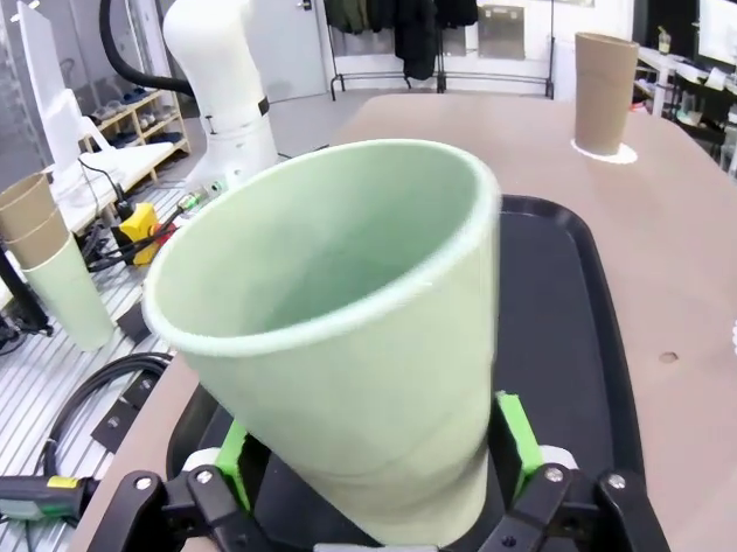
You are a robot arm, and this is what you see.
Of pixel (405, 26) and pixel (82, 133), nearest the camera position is pixel (82, 133).
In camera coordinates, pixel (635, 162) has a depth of eighteen inches.
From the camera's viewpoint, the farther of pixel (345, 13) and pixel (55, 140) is pixel (345, 13).
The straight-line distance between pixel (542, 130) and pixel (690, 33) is one hundred fifty inches.
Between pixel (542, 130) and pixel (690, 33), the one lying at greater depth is pixel (690, 33).
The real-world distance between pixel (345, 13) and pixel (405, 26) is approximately twenty-one inches.
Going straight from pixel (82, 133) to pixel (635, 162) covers forty-four inches.
